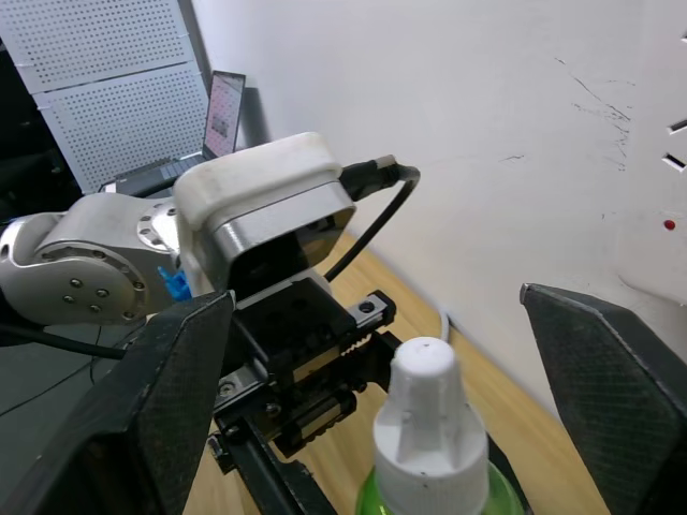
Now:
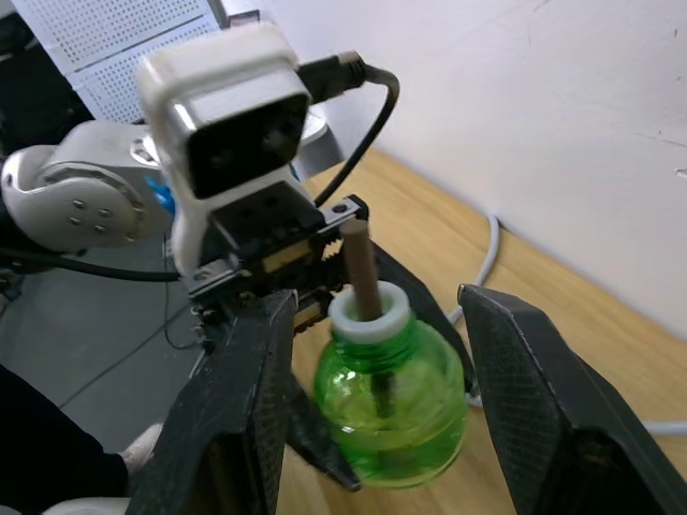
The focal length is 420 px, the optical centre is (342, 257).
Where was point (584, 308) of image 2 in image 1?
[518, 416]
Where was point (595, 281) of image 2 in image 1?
[529, 391]
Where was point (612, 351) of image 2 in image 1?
[540, 462]
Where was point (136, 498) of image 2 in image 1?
on the gripper
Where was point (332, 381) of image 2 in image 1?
moved
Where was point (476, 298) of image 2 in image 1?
on the gripper
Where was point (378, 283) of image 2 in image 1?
moved
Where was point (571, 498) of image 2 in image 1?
on the gripper
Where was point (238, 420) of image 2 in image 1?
on the gripper
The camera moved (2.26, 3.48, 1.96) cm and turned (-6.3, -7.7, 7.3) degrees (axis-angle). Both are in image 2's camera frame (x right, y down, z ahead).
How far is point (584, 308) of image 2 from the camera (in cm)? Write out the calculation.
Match in image 1: (518, 416)
Lens distortion: small
Without the rotation = (518, 416) rotated by (6.3, 7.7, -7.3) degrees = (599, 347)
Parallax in y = 347 - 308 = 39 px
Pixels from centre = 347 - 257 = 90 px
Depth = (focal length * move down - pixels from centre * move ahead) / parallax = (420 * 3.48 - 90 * 1.96) / 39 = (1461.6 - 176.4) / 39 = 1285.2 / 39 = 33.0 cm
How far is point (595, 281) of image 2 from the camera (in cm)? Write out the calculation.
Match in image 1: (529, 391)
Lens distortion: small
Without the rotation = (529, 391) rotated by (6.3, 7.7, -7.3) degrees = (609, 320)
Parallax in y = 320 - 281 = 39 px
Pixels from centre = 320 - 257 = 63 px
Depth = (focal length * move down - pixels from centre * move ahead) / parallax = (420 * 3.48 - 63 * 1.96) / 39 = (1461.6 - 123.48) / 39 = 1338.12 / 39 = 34.3 cm
